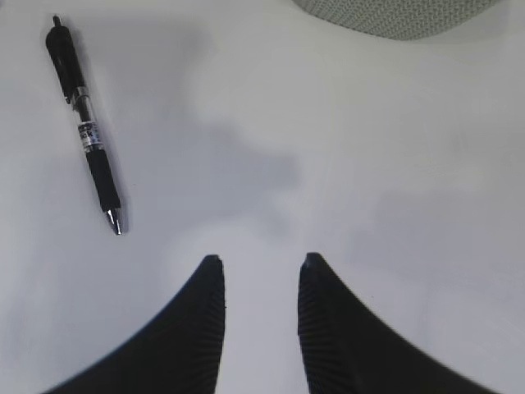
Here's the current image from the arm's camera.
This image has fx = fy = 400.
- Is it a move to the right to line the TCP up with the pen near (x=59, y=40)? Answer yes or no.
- no
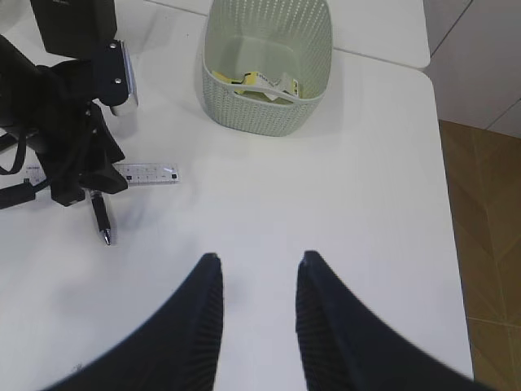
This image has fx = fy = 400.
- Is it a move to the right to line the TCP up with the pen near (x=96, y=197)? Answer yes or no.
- no
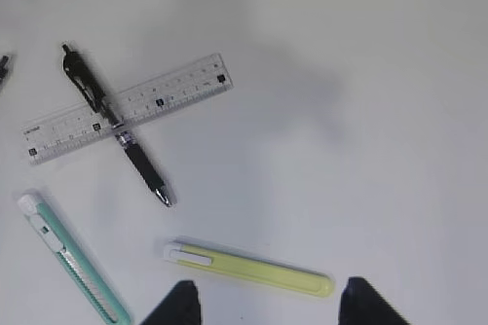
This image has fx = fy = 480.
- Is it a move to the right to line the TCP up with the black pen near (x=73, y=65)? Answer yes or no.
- no
